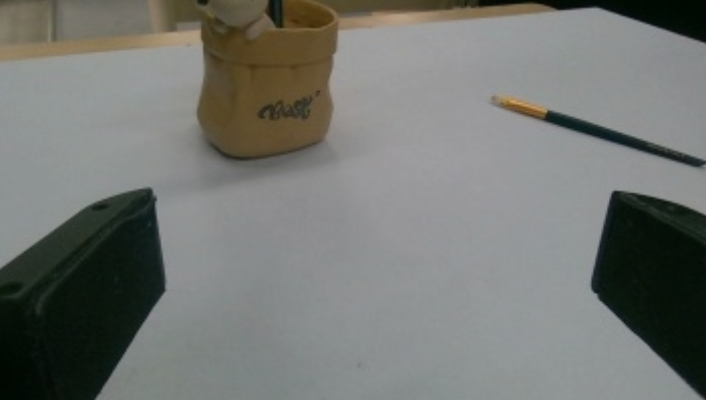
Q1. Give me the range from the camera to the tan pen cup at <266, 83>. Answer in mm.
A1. About 233 millimeters.

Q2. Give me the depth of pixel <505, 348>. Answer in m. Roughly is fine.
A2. About 0.18 meters.

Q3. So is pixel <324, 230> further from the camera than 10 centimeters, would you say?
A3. Yes.

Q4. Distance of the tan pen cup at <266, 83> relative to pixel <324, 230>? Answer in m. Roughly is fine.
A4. About 0.09 meters.

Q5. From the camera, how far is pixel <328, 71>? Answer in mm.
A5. About 257 millimeters.

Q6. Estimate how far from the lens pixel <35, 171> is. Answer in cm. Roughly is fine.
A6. About 23 centimeters.

